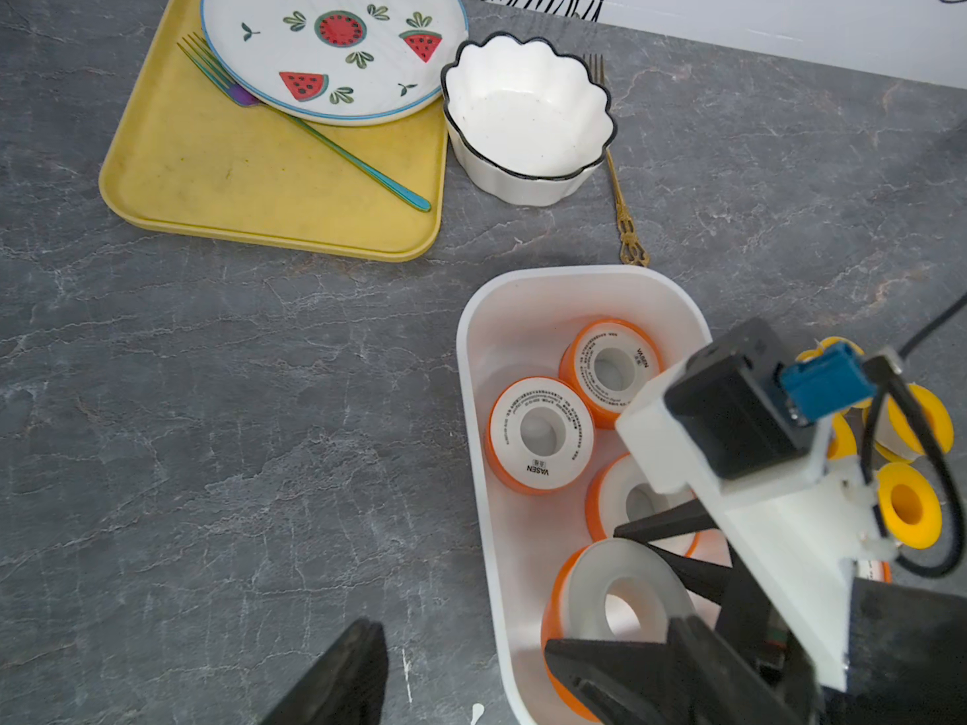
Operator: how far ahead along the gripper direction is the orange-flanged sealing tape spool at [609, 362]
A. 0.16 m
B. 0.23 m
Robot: B
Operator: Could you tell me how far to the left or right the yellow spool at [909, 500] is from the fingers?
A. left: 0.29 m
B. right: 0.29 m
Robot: B
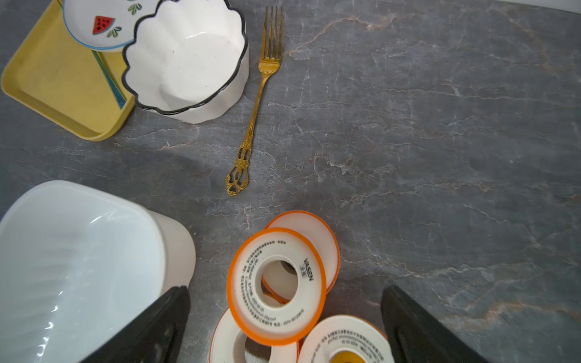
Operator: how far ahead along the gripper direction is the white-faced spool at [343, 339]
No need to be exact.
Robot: 0.02 m.
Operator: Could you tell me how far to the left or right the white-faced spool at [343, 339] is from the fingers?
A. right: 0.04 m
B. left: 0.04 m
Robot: A
